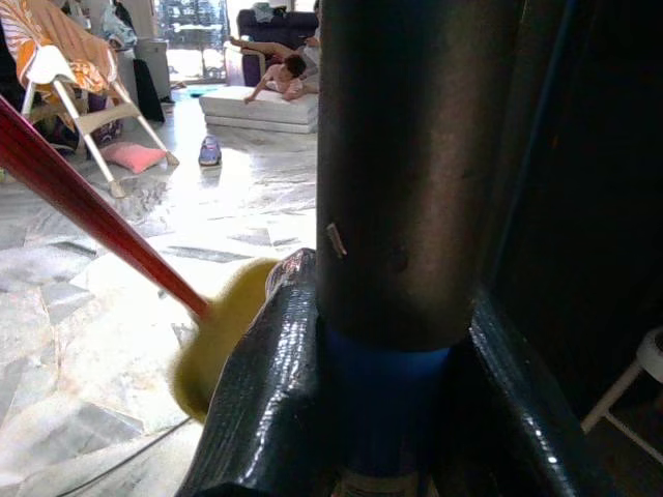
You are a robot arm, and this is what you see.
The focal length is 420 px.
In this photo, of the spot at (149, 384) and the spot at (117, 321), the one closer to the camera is the spot at (149, 384).
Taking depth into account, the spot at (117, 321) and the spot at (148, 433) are 418 mm apart.
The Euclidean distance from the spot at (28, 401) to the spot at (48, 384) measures 51 mm.
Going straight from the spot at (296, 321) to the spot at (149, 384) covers 1112 mm.
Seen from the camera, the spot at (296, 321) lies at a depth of 61 mm.
